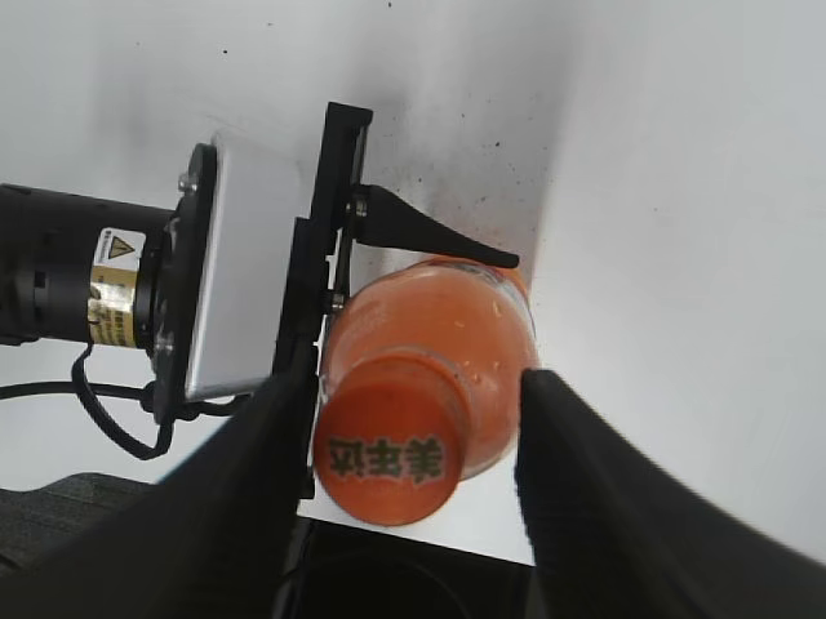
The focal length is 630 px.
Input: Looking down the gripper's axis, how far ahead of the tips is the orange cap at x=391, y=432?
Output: Roughly 1.2 cm ahead of the tips.
